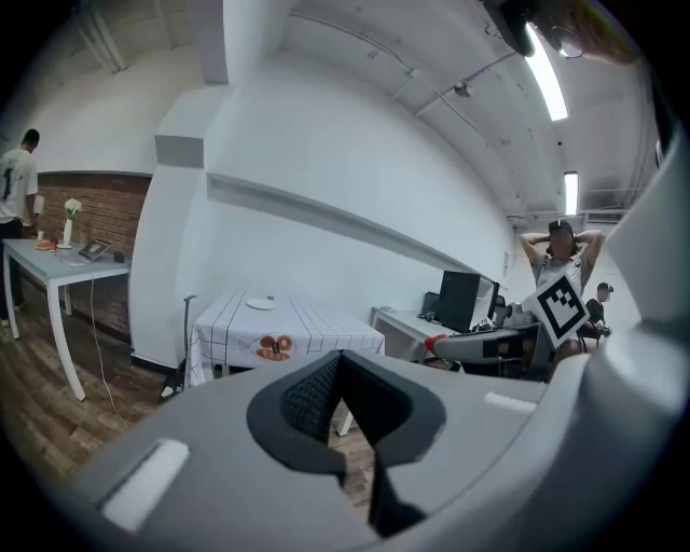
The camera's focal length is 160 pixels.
[INFO] the plate at (261, 304) observed depth: 78.2 centimeters
[INFO] depth at the point at (266, 268): 111.1 centimeters
[INFO] sensor-to-table at (290, 325) distance: 65.3 centimeters
[INFO] the point at (307, 331) depth: 63.6 centimeters
[INFO] dist the point at (307, 331) to the point at (335, 250): 78.8 centimeters
[INFO] the point at (335, 250) camera depth: 129.4 centimeters
